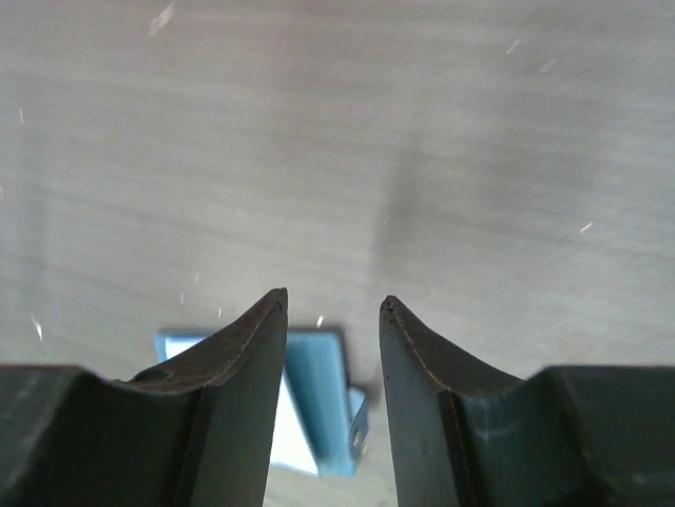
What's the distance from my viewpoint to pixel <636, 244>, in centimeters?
Maybe 22.5 cm.
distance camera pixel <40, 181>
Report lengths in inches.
13.8 in, roughly.
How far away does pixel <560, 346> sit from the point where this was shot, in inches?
9.6 in.
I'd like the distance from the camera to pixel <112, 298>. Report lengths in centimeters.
Around 34.5 cm.
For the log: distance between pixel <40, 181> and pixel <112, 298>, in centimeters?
It's about 11.9 cm.
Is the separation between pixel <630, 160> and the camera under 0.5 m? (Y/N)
Y
